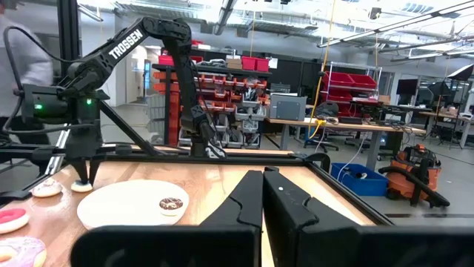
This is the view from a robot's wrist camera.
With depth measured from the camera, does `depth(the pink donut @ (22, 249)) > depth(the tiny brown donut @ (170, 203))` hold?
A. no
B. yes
A
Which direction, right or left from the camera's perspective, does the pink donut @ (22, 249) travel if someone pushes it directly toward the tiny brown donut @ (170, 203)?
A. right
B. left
A
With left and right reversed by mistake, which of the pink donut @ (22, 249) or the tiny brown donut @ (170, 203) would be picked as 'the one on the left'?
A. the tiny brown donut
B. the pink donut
A
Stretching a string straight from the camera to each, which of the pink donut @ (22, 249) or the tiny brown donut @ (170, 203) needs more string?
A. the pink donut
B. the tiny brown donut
B
